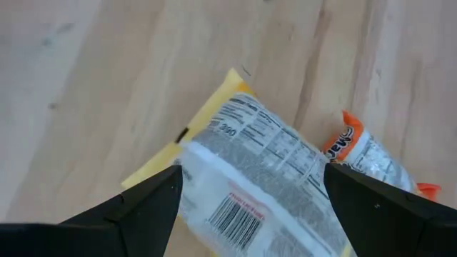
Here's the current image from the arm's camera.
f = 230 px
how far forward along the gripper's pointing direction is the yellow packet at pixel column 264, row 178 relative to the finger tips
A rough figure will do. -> approximately 3 centimeters
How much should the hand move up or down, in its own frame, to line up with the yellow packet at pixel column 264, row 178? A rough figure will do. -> down by 2 centimeters
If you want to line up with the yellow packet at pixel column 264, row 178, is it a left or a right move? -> right
